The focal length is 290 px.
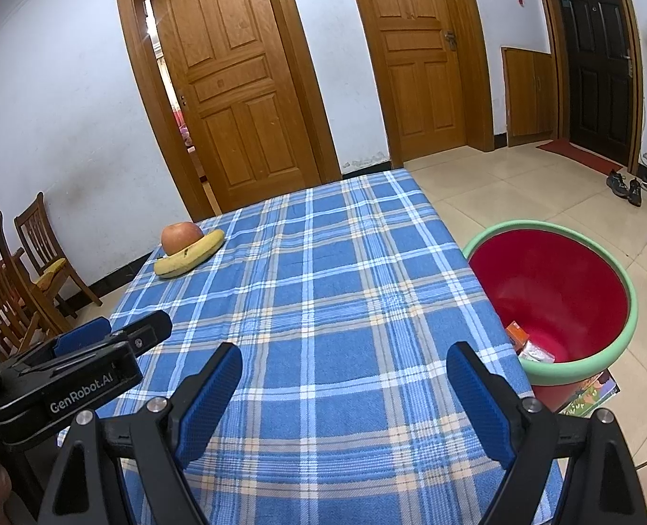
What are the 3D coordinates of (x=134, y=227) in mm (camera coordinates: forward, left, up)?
(1590, 1233, 233)

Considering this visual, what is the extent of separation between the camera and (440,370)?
0.672 feet

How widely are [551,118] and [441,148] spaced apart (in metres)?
1.256

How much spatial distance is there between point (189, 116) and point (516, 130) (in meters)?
2.596

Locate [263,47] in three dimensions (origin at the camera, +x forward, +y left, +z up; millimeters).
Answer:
(1426, 400, 1349)

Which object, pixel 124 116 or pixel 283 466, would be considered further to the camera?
pixel 124 116

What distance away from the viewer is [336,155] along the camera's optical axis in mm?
1725

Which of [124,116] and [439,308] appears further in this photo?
[124,116]

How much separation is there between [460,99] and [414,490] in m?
2.598

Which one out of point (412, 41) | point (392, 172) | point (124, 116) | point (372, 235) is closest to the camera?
point (372, 235)

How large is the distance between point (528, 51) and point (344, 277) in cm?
268.6

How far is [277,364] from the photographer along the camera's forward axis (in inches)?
10.05

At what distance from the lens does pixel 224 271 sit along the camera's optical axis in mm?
408

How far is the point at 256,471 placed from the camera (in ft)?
0.573

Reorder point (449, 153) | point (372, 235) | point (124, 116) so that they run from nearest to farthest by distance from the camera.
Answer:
point (372, 235), point (124, 116), point (449, 153)

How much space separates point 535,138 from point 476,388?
2918 millimetres

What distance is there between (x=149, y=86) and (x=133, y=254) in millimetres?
1092

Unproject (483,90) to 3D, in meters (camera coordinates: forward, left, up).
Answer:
(1.678, -1.192, 1.329)

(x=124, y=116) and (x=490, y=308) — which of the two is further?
(x=124, y=116)

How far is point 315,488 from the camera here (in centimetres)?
15.7

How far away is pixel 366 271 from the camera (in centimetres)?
32.5

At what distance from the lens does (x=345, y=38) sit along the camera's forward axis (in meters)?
1.321

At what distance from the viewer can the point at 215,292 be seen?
0.374 meters
